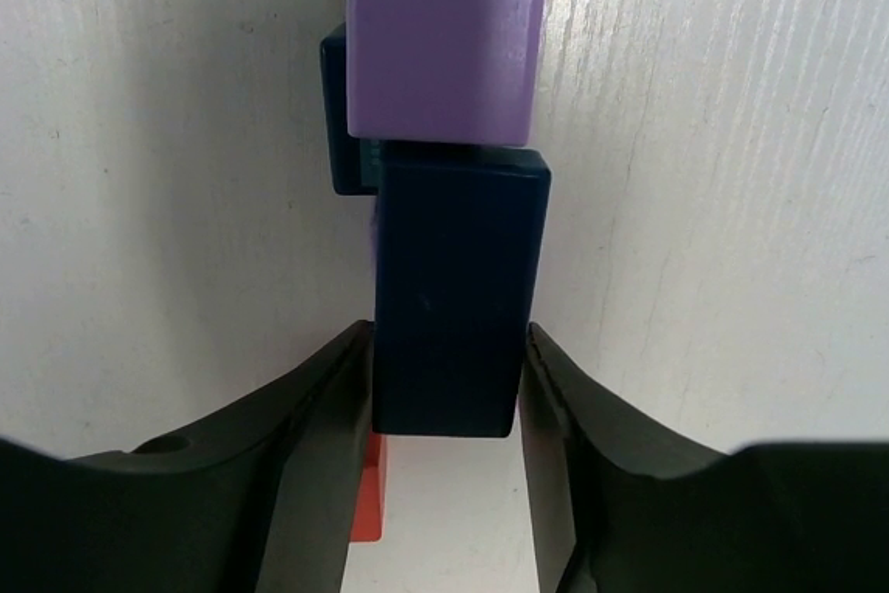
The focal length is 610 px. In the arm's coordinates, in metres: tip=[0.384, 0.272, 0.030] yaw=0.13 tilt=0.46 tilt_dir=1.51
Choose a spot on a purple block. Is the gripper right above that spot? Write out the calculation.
Purple block: pixel (442, 13)
Spot straight below the gripper: (446, 334)
Gap right in the image ≈ 0.000 m
Gap up in the image ≈ 0.074 m
Image right, in the arm's axes = (cos(yaw), sin(yaw)) = (cos(0.13), sin(0.13)) = (0.992, 0.130)
Image up, in the arm's axes = (-sin(yaw), cos(yaw)) = (-0.130, 0.992)
Move = gap right · image right + gap up · image up = 0.000 · (0.992, 0.130) + 0.074 · (-0.130, 0.992) = (-0.010, 0.073) m
Target = tip + move = (0.384, 0.272) + (-0.010, 0.073) = (0.374, 0.345) m
Length of the move = √((-0.010)² + 0.073²) = 0.074 m
Lined up (within 0.02 m)? 0.074 ≥ 0.02, so no
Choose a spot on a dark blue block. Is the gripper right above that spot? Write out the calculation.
Dark blue block: pixel (463, 210)
Spot straight below the gripper: (446, 334)
Gap right in the image ≈ 0.002 m
Gap up in the image ≈ 0.042 m
Image right, in the arm's axes = (cos(yaw), sin(yaw)) = (cos(0.13), sin(0.13)) = (0.992, 0.130)
Image up, in the arm's axes = (-sin(yaw), cos(yaw)) = (-0.130, 0.992)
Move = gap right · image right + gap up · image up = 0.002 · (0.992, 0.130) + 0.042 · (-0.130, 0.992) = (-0.003, 0.042) m
Target = tip + move = (0.384, 0.272) + (-0.003, 0.042) = (0.381, 0.314) m
Length of the move = √((-0.003)² + 0.042²) = 0.042 m
Lined up (within 0.02 m)? 0.042 ≥ 0.02, so no
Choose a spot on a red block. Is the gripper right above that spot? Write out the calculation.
Red block: pixel (370, 513)
Spot straight below the gripper: (446, 334)
Gap right in the image ≈ -0.021 m
Gap up in the image ≈ -0.048 m
Image right, in the arm's axes = (cos(yaw), sin(yaw)) = (cos(0.13), sin(0.13)) = (0.992, 0.130)
Image up, in the arm's axes = (-sin(yaw), cos(yaw)) = (-0.130, 0.992)
Move = gap right · image right + gap up · image up = -0.021 · (0.992, 0.130) + (-0.048) · (-0.130, 0.992) = (-0.015, -0.050) m
Target = tip + move = (0.384, 0.272) + (-0.015, -0.050) = (0.369, 0.222) m
Length of the move = √((-0.015)² + (-0.050)²) = 0.052 m
Lined up (within 0.02 m)? 0.052 ≥ 0.02, so no
